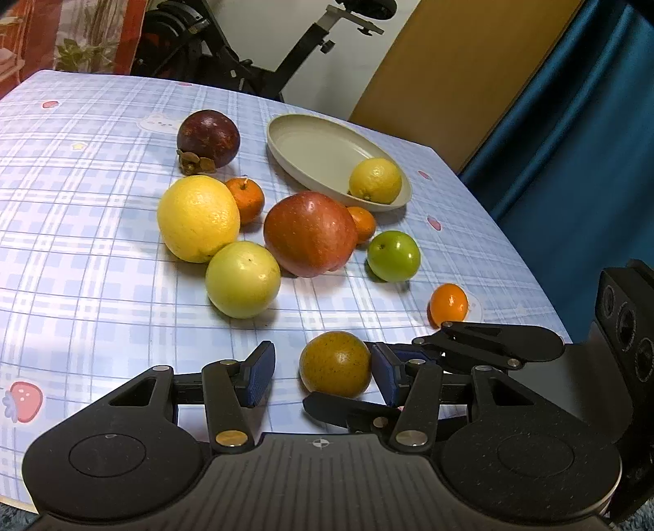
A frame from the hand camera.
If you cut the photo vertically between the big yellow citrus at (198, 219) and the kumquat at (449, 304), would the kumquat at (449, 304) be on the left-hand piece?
no
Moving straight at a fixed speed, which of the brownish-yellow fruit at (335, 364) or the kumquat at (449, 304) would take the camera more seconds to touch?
the kumquat
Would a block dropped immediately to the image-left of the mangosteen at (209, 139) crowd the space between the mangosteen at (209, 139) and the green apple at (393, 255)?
no
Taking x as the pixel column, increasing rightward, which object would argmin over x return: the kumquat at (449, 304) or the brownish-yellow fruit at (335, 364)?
the brownish-yellow fruit
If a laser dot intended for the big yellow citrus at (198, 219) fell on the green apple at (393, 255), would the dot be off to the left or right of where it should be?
right
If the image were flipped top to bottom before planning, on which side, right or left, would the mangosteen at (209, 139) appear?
left
